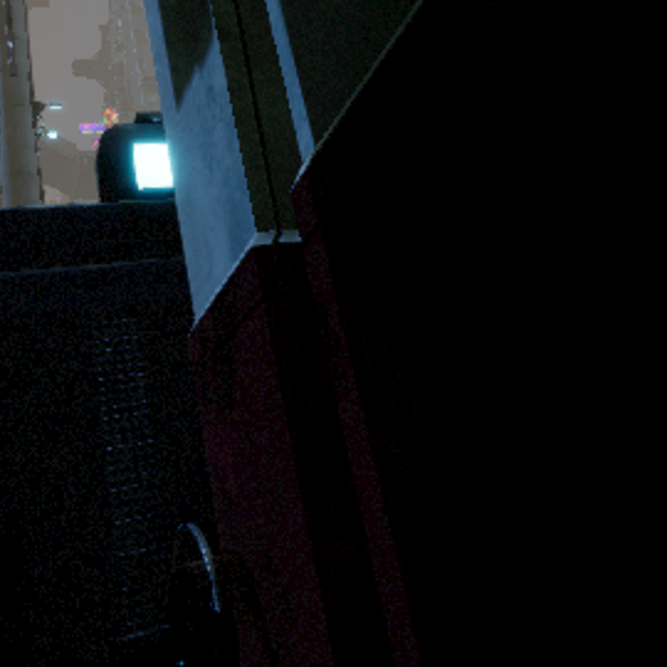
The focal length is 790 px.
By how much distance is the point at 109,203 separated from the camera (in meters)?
3.60

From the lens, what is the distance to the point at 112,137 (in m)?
3.70

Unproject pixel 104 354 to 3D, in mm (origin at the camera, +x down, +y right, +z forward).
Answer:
(51, -921, 3259)

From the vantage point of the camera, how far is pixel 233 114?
2.13 m

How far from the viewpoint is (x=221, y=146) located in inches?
89.1

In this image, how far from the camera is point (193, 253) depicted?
2666 mm

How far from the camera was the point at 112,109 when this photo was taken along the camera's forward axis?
67.9 metres

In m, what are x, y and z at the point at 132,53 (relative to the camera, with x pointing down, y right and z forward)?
(-23.82, -16.92, 63.32)

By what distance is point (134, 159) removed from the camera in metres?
3.68

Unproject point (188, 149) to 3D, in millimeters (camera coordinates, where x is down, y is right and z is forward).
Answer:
(-636, -487, 2595)

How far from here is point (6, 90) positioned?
683 inches

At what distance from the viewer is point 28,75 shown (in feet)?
58.7
